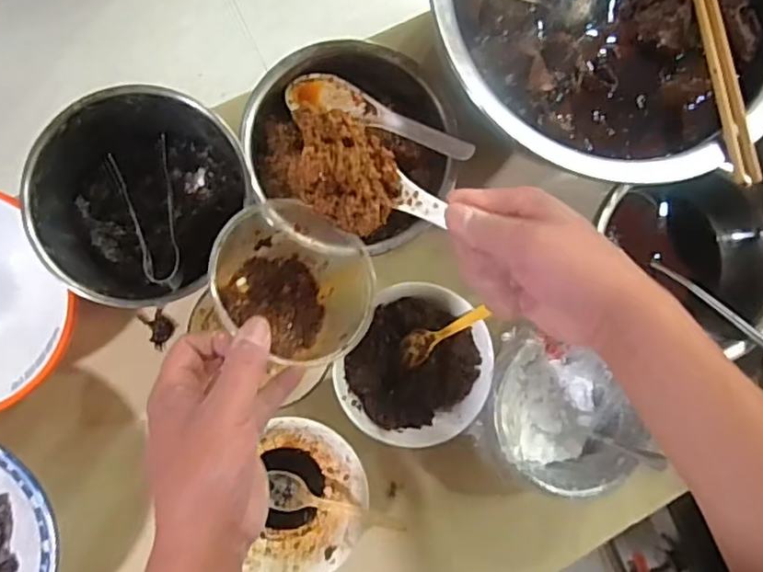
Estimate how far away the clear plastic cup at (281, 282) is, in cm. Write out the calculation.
Edges: (208, 282), (376, 282)
Physical size parallel to the image plane ≈ 12.0 cm
Size in pixels = 376 - 208 = 168 px
Focal length ≈ 640 px
Distance from the camera = focal length · physical size / size in pixels = 640 · 12.0 / 168 = 45.7 cm
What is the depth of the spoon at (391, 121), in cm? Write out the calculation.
Edges: (285, 90), (475, 148)
Physical size parallel to the image plane ≈ 15.9 cm
Size in pixels = √((475 - 285)² + (148 - 90)²) = 199 px
Distance from the camera = focal length · physical size / size in pixels = 640 · 15.9 / 199 = 51.1 cm
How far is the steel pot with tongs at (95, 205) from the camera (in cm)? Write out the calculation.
Edges: (19, 195), (252, 195)
Physical size parallel to the image plane ≈ 18.2 cm
Size in pixels = 252 - 19 = 233 px
Distance from the camera = focal length · physical size / size in pixels = 640 · 18.2 / 233 = 50.0 cm
